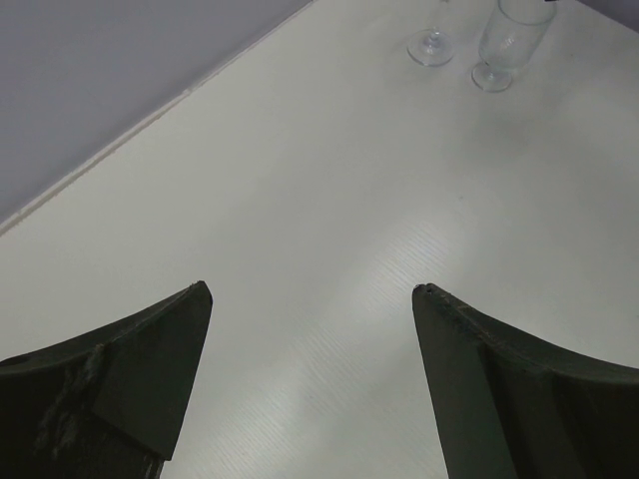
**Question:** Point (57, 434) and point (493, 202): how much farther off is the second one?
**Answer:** 41.7 cm

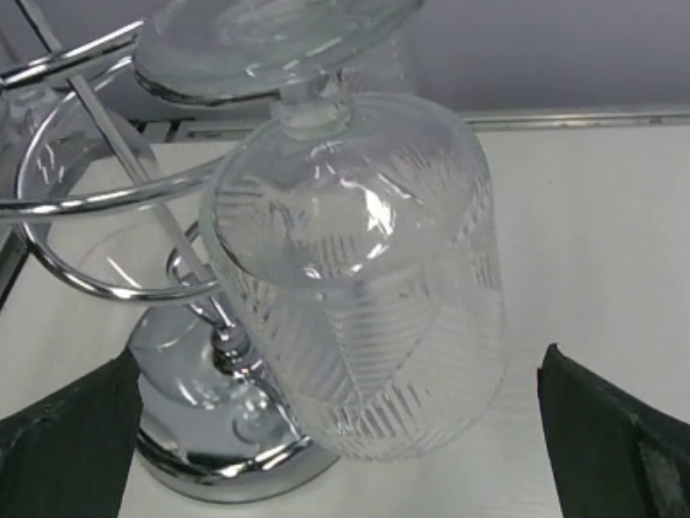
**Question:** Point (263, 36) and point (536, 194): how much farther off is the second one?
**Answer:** 29.8 cm

